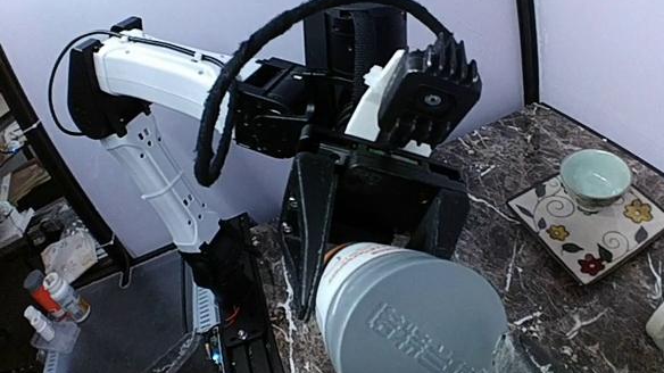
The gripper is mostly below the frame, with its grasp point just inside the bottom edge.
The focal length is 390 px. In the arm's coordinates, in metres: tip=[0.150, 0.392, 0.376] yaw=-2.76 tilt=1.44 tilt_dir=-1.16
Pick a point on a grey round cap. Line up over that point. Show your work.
Grey round cap: at (415, 323)
Where the gripper would land: (354, 356)
Error right in the image ≈ 0.017 m
Error up in the image ≈ 0.007 m
Image right, in the arm's axes = (cos(yaw), sin(yaw)) = (cos(-2.76), sin(-2.76)) = (-0.928, -0.372)
Image up, in the arm's axes = (-sin(yaw), cos(yaw)) = (0.372, -0.928)
Move = error right × image right + error up × image up = 0.017 × (-0.928, -0.372) + 0.007 × (0.372, -0.928) = (-0.013, -0.013) m
Goal = tip + move = (0.150, 0.392) + (-0.013, -0.013) = (0.137, 0.379) m
Distance to move = √((-0.013)² + (-0.013)²) = 0.018 m
Lined up already (within 0.02 m)? 0.018 < 0.02, so yes
